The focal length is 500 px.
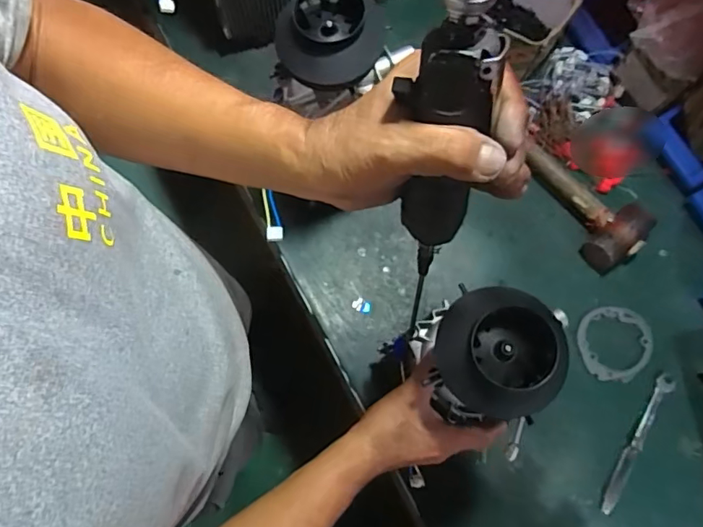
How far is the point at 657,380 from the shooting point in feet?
2.363

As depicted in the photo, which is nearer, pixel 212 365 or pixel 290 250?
pixel 212 365

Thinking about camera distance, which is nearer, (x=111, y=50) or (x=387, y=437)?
(x=111, y=50)

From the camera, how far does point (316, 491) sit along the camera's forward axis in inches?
16.22

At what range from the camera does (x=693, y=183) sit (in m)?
0.780

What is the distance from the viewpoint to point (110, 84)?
0.325m

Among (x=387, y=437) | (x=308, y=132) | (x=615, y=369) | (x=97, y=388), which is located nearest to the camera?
(x=97, y=388)

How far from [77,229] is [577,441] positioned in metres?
0.695

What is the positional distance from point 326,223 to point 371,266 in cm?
9.8

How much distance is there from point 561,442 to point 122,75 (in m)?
0.685

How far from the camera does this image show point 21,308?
0.188m

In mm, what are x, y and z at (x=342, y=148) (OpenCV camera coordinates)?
(-6, -66, 295)

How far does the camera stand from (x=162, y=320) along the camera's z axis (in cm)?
31.6

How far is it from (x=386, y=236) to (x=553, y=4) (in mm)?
428

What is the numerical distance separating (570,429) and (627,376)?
0.111 metres

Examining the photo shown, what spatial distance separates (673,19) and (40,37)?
2.377ft

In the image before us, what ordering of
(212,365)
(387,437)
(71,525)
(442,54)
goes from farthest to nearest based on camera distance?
1. (387,437)
2. (212,365)
3. (442,54)
4. (71,525)

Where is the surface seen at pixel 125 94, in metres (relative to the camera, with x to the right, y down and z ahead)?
(-0.152, -0.112, 0.327)

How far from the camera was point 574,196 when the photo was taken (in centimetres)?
76.0

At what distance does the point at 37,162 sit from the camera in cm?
21.5

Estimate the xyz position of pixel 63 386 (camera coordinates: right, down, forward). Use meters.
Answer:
(-0.117, 0.050, 0.189)

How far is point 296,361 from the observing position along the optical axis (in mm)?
1425

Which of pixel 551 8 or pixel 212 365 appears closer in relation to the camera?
pixel 212 365
